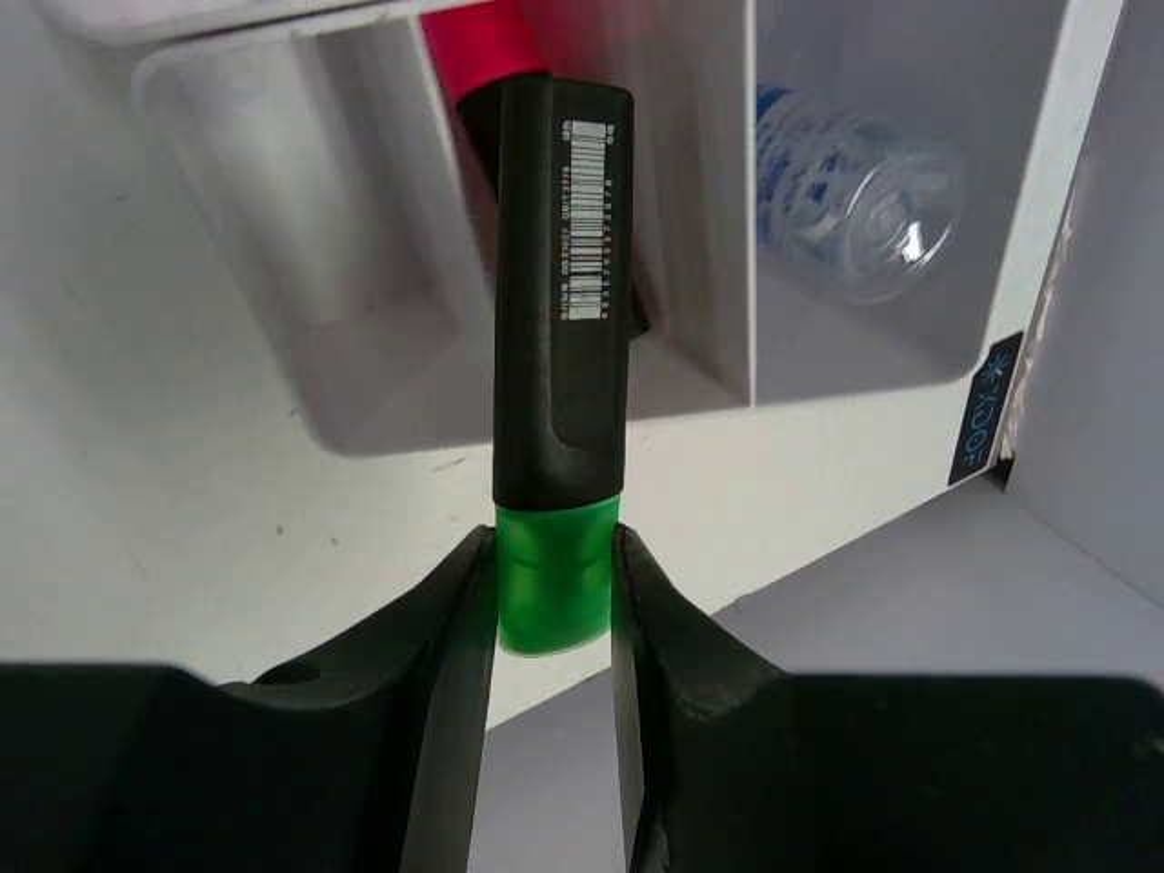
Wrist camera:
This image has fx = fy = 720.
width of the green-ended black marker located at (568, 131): 2.3 cm
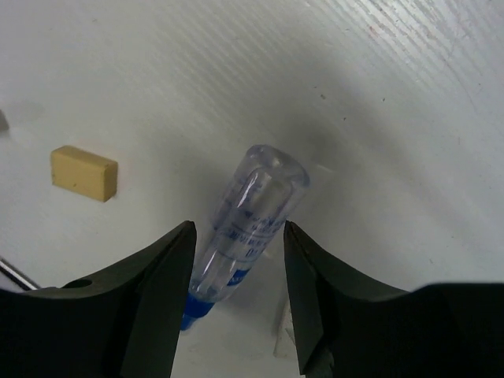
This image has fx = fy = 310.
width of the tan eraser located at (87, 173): 2.4 cm
